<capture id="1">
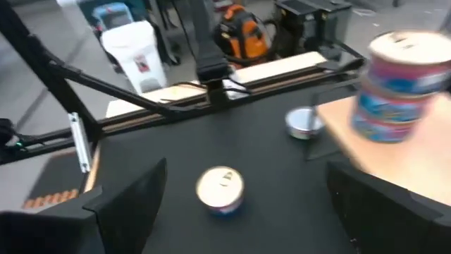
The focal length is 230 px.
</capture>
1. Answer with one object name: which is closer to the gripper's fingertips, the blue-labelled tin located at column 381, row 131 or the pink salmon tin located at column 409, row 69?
the pink salmon tin
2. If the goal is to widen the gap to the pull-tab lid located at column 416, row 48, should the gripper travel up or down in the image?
down
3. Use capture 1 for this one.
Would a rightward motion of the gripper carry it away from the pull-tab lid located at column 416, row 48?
no
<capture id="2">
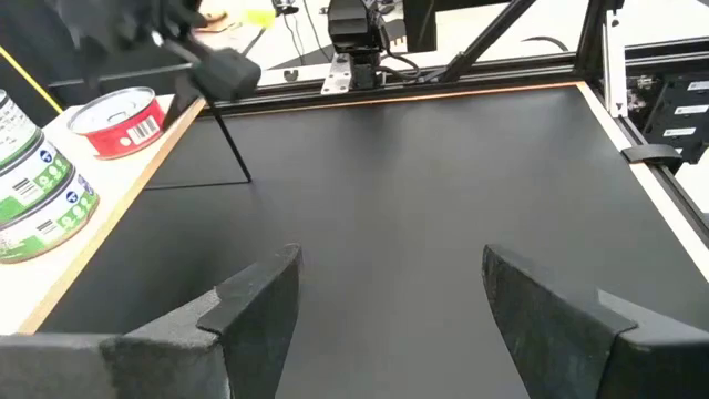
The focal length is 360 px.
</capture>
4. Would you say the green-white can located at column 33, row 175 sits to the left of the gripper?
yes
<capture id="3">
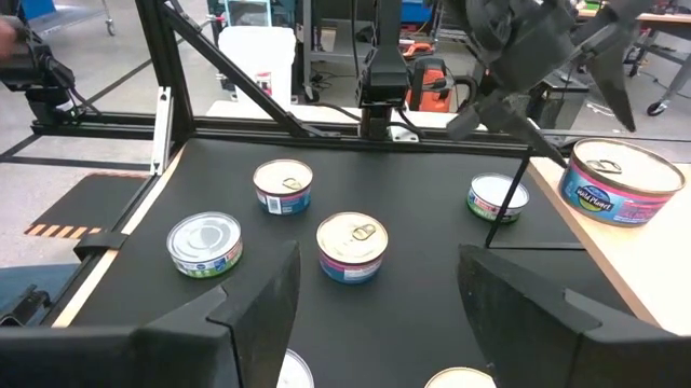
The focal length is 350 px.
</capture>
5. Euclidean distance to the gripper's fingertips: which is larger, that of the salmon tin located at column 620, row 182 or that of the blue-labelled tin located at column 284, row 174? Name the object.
the blue-labelled tin
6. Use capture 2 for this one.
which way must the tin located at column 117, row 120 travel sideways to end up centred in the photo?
right
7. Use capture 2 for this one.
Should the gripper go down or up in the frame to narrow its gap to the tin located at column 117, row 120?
up
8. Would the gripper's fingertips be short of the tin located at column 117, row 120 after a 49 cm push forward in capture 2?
no
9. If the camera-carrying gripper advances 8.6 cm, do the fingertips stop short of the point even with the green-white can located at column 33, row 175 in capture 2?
yes
